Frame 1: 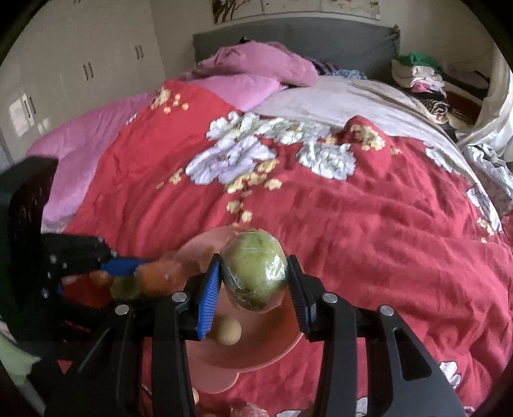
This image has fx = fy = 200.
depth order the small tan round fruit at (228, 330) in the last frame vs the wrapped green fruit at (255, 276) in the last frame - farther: The small tan round fruit
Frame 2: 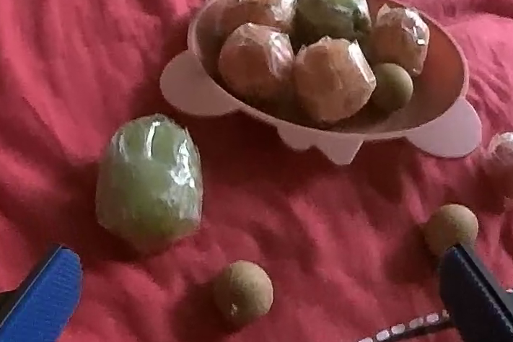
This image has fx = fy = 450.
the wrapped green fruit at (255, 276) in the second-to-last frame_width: 3.5cm
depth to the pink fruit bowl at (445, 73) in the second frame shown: 23.5cm
